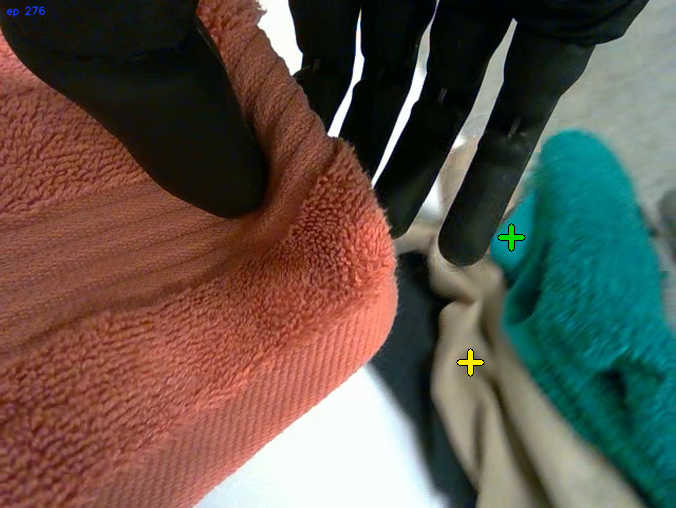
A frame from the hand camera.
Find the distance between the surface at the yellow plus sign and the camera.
18.0 centimeters or so.
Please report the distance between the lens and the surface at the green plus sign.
Roughly 19.0 centimeters from the viewpoint.
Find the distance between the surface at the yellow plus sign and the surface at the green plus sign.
I get 5.9 centimeters.
